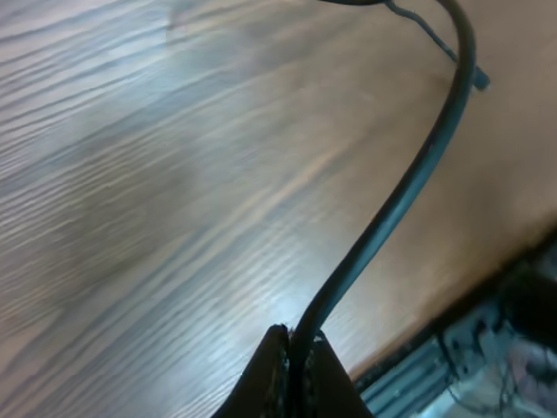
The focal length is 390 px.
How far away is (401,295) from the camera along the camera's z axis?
363 mm

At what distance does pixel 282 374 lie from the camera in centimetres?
7.2

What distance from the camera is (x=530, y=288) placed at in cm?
34.1

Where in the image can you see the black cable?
(395, 208)

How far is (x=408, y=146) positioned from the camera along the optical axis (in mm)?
336

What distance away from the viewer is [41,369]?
0.274 metres

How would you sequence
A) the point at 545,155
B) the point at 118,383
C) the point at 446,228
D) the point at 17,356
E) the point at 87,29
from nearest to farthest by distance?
1. the point at 87,29
2. the point at 17,356
3. the point at 118,383
4. the point at 446,228
5. the point at 545,155

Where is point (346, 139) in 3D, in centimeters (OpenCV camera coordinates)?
(5.6, -5.7, 31.5)

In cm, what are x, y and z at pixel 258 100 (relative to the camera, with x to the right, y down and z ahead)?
(-1.5, -8.0, 28.7)

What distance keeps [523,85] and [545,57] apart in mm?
39

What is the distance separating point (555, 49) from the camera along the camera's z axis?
0.370 meters

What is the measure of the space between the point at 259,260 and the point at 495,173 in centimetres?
25.2

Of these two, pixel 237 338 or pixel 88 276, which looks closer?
pixel 88 276

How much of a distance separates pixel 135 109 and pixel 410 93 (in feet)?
0.725

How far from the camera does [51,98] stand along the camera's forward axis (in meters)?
0.247

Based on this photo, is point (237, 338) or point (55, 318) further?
point (237, 338)

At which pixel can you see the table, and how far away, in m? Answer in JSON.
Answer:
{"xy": [98, 172], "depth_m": 0.263}

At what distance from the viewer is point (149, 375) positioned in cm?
30.0

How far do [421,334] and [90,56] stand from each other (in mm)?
363
